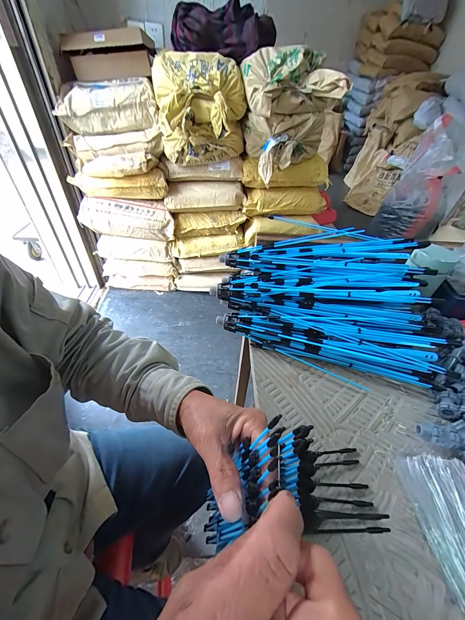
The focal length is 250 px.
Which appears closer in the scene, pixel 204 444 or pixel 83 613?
pixel 204 444

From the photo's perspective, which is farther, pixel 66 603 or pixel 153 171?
pixel 153 171

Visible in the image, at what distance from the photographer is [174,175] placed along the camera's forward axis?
47.26 inches

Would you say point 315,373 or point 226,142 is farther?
point 226,142

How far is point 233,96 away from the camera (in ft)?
3.267

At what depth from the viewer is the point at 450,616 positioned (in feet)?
0.666

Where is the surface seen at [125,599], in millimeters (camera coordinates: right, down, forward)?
(-151, 406, 355)

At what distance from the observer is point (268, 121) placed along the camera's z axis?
3.458ft

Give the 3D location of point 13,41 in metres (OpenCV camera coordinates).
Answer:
(-0.741, -0.908, 0.857)

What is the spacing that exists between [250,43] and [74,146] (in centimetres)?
81.4

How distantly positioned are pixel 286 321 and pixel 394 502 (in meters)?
0.228

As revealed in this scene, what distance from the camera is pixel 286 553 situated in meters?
0.098

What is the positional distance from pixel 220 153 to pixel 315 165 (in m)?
0.458

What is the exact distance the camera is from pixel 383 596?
0.684ft

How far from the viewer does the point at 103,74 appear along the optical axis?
3.555ft

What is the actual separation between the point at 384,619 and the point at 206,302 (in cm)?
140.5

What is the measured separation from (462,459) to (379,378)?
0.380ft

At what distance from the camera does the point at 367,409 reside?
32.8 centimetres

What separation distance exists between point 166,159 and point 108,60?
1.423ft

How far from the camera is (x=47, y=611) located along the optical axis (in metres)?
0.257

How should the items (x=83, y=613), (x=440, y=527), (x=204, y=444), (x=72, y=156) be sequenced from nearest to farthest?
1. (x=204, y=444)
2. (x=440, y=527)
3. (x=83, y=613)
4. (x=72, y=156)

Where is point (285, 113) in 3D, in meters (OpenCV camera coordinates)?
(0.220, -0.810, 1.043)

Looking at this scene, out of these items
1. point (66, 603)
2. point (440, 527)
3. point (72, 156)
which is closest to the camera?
point (440, 527)
